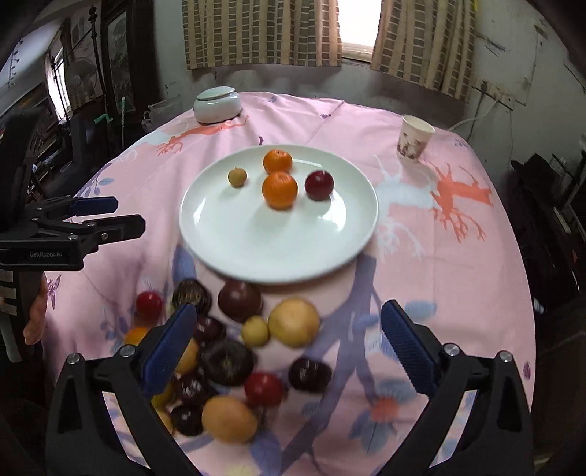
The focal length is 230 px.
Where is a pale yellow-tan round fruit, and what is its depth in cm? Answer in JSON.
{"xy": [293, 321], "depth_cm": 18.0}
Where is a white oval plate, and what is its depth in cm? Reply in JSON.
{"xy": [251, 242], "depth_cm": 26.3}
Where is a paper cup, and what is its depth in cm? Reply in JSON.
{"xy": [416, 131], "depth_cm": 33.5}
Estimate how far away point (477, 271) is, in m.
0.22
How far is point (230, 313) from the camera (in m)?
0.19
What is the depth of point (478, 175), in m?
0.36
